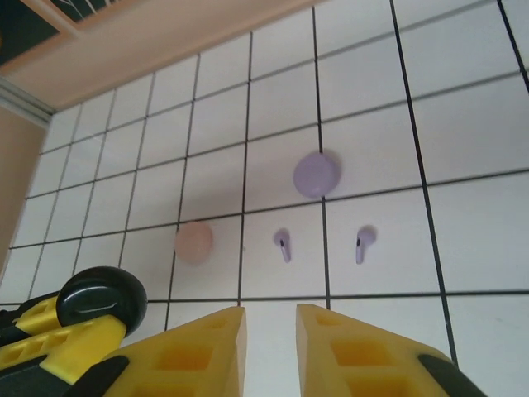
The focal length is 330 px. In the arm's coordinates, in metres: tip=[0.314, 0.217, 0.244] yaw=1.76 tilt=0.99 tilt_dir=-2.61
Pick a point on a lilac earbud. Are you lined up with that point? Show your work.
Lilac earbud: pixel (282, 237)
Where the gripper would land if lowered vertically: (393, 344)
Gap right in the image ≈ -0.097 m
Gap up in the image ≈ 0.110 m
Image right, in the arm's axes = (cos(yaw), sin(yaw)) = (cos(1.76), sin(1.76)) = (-0.188, 0.982)
Image up, in the arm's axes = (-sin(yaw), cos(yaw)) = (-0.982, -0.188)
Move = gap right × image right + gap up × image up = -0.097 × (-0.188, 0.982) + 0.110 × (-0.982, -0.188) = (-0.090, -0.116) m
Goal = tip + move = (0.314, 0.217) + (-0.090, -0.116) = (0.224, 0.101) m
Distance to move = √((-0.090)² + (-0.116)²) = 0.147 m
Lined up (within 0.02 m)? 0.147 ≥ 0.02, so no
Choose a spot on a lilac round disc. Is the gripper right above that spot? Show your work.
Lilac round disc: pixel (316, 174)
Where the gripper would land if lowered vertically: (393, 344)
Gap right in the image ≈ -0.045 m
Gap up in the image ≈ 0.167 m
Image right, in the arm's axes = (cos(yaw), sin(yaw)) = (cos(1.76), sin(1.76)) = (-0.188, 0.982)
Image up, in the arm's axes = (-sin(yaw), cos(yaw)) = (-0.982, -0.188)
Move = gap right × image right + gap up × image up = -0.045 × (-0.188, 0.982) + 0.167 × (-0.982, -0.188) = (-0.156, -0.076) m
Goal = tip + move = (0.314, 0.217) + (-0.156, -0.076) = (0.158, 0.141) m
Distance to move = √((-0.156)² + (-0.076)²) = 0.174 m
Lined up (within 0.02 m)? 0.174 ≥ 0.02, so no
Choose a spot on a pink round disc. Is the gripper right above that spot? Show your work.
Pink round disc: pixel (193, 241)
Where the gripper would land if lowered vertically: (393, 344)
Gap right in the image ≈ -0.204 m
Gap up in the image ≈ 0.117 m
Image right, in the arm's axes = (cos(yaw), sin(yaw)) = (cos(1.76), sin(1.76)) = (-0.188, 0.982)
Image up, in the arm's axes = (-sin(yaw), cos(yaw)) = (-0.982, -0.188)
Move = gap right × image right + gap up × image up = -0.204 × (-0.188, 0.982) + 0.117 × (-0.982, -0.188) = (-0.077, -0.222) m
Goal = tip + move = (0.314, 0.217) + (-0.077, -0.222) = (0.237, -0.005) m
Distance to move = √((-0.077)² + (-0.222)²) = 0.235 m
Lined up (within 0.02 m)? 0.235 ≥ 0.02, so no
